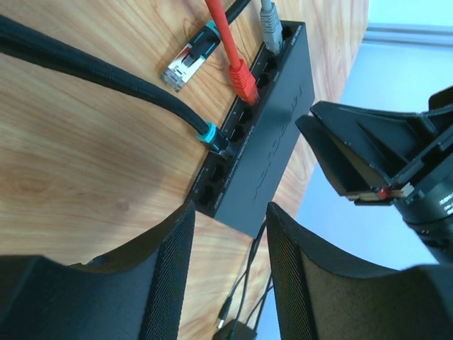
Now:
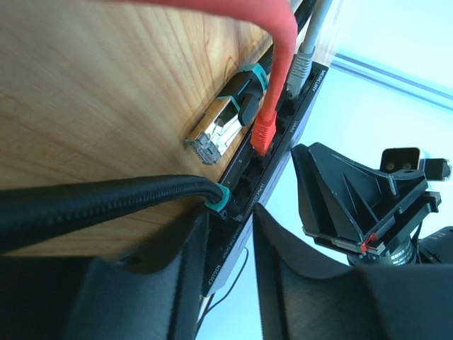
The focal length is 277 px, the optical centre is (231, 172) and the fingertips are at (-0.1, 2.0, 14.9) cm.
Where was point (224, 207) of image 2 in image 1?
[213, 139]
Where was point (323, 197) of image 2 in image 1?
[342, 152]
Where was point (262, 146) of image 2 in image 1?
[244, 93]
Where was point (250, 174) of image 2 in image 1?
[243, 119]
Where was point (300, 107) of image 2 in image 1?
[281, 60]
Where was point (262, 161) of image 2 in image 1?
[252, 109]
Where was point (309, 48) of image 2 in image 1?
[267, 5]
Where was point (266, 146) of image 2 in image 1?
[247, 92]
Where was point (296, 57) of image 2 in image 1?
[260, 16]
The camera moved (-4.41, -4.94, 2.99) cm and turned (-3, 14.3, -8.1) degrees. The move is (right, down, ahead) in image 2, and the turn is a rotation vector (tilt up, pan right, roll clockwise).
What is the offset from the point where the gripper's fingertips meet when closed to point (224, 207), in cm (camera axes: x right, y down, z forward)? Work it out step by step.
Match in image 1: (213, 139)
Lens distortion: small
Corrected for the turn = (213, 139) rotated by (3, -14.3, 8.1) degrees = (147, 115)
Shift in y = 115 − 207 = -92 px
Pixels from centre = 115 − 172 = -57 px
Depth = (focal length × move down − pixels from centre × move ahead) / shift = (277 × (-4.94) − (-57) × 2.99) / (-92) = (-1368.38 − (-170.43)) / (-92) = -1197.95 / (-92) = 13.0 cm
Right of the camera = (x − centre x) × depth / focal length = (224 − 231) × 13.0 / 277 = -0.3 cm
Down from the camera = (y − centre y) × depth / focal length = (207 − 172) × 13.0 / 277 = 1.6 cm
Offset = (right, down, depth) − fingertips = (-0.3, 1.6, 13.0) − (-0.1, 2.0, 14.9) = (-0.2, -0.4, -1.9) cm
Between the fingers? maybe
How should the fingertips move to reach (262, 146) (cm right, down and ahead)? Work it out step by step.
Match in image 1: (244, 93)
Lens distortion: small
Corrected for the turn = (244, 93) rotated by (3, -14.3, 8.1) degrees = (187, 73)
Shift in x = 187 − 262 = -75 px
Pixels from centre = 187 − 231 = -44 px
Depth = (focal length × move right − pixels from centre × move ahead) / shift = (277 × (-4.41) − (-44) × 2.99) / (-75) = (-1221.57 − (-131.56)) / (-75) = -1090.01 / (-75) = 14.5 cm
Right of the camera = (x − centre x) × depth / focal length = (262 − 231) × 14.5 / 277 = 1.6 cm
Down from the camera = (y − centre y) × depth / focal length = (146 − 172) × 14.5 / 277 = -1.4 cm
Offset = (right, down, depth) − fingertips = (1.6, -1.4, 14.5) − (-0.1, 2.0, 14.9) = (1.7, -3.4, -0.4) cm
Between the fingers? no
